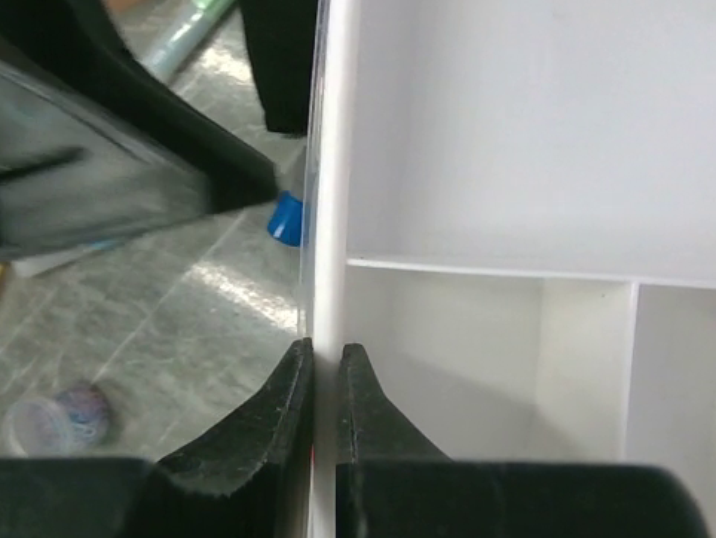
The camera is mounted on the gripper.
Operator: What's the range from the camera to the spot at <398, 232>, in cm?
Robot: Roughly 15.5 centimeters.
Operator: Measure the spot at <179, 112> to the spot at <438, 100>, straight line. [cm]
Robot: Roughly 8.3 centimeters.
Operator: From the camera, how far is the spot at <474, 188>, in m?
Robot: Roughly 0.159 meters.
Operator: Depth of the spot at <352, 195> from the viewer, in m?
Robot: Roughly 0.149 meters.
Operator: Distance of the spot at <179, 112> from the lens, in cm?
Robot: Roughly 18.5 centimeters.
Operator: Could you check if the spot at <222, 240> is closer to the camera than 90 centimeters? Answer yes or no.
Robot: Yes.
